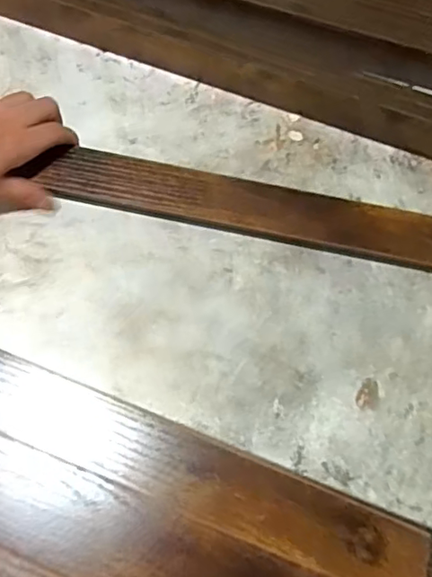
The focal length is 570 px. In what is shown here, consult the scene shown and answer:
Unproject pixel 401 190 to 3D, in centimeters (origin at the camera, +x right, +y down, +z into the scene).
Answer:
(15.9, -9.0, 52.6)

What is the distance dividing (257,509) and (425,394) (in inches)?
7.33

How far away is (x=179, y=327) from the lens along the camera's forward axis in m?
0.439

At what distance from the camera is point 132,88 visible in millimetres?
508

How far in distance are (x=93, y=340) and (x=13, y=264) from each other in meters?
0.088

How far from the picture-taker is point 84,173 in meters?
0.450

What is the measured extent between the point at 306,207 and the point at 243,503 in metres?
0.240

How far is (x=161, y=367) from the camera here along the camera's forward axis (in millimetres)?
427

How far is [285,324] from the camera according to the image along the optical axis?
0.459m

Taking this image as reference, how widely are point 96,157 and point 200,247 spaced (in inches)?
4.53

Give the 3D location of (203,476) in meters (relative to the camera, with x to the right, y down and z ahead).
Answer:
(-0.010, 0.100, 0.334)

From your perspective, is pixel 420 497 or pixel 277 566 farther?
pixel 420 497

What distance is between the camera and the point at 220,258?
0.468 meters

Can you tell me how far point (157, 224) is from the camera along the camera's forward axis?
0.469 metres

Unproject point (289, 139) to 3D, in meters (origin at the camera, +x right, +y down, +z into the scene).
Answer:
(0.065, -0.137, 0.520)

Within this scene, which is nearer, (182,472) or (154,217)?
(182,472)

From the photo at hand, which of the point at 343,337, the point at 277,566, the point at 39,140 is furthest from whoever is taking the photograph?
the point at 343,337

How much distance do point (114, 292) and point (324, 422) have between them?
177mm

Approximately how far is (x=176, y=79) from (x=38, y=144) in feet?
0.546

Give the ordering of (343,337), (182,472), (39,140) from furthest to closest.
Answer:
(343,337)
(39,140)
(182,472)

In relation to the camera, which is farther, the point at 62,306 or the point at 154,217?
the point at 154,217

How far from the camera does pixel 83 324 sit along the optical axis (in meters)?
0.423

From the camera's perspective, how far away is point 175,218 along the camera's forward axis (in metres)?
0.468
